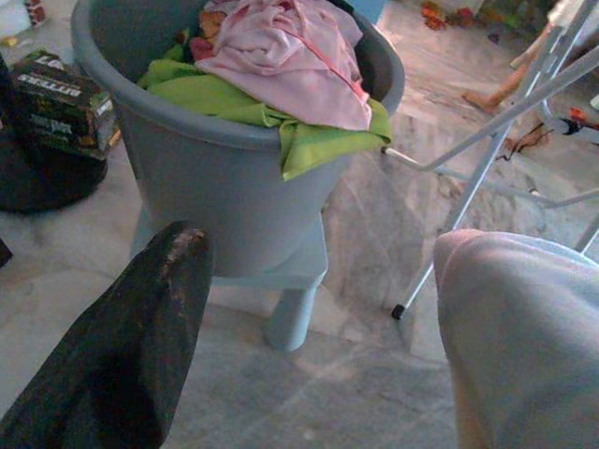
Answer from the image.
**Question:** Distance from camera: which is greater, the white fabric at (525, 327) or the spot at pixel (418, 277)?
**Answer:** the spot at pixel (418, 277)

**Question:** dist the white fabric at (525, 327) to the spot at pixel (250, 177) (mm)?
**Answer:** around 269 mm

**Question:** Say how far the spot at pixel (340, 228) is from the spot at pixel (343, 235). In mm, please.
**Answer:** around 21 mm

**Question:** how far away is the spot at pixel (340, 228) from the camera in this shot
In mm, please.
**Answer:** around 1017 mm

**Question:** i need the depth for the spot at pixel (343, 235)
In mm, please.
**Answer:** around 1006 mm

